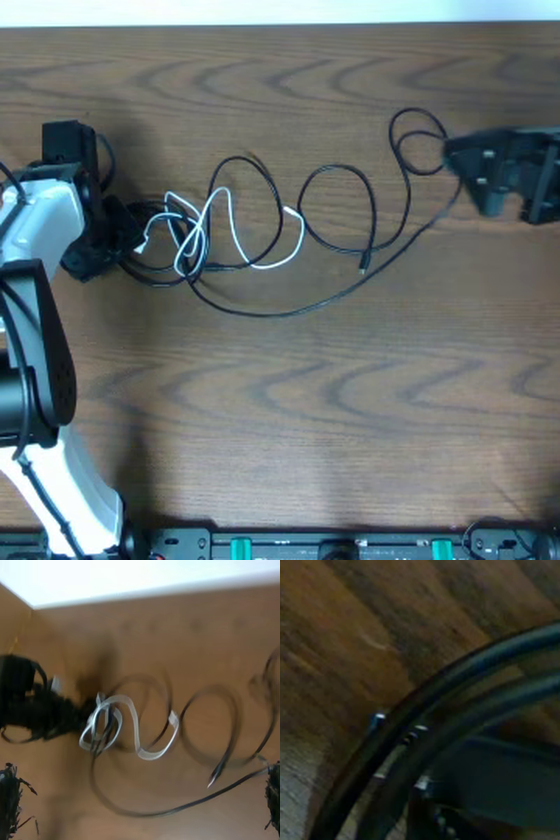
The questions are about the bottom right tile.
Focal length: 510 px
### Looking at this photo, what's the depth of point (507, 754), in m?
approximately 0.10 meters

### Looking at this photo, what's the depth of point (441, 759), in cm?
approximately 10 centimeters

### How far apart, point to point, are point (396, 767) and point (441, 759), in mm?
approximately 8 millimeters

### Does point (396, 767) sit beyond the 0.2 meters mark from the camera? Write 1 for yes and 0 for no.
0

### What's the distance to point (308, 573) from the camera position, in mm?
approximately 80 millimeters

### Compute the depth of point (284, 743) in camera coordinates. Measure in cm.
approximately 9 centimeters

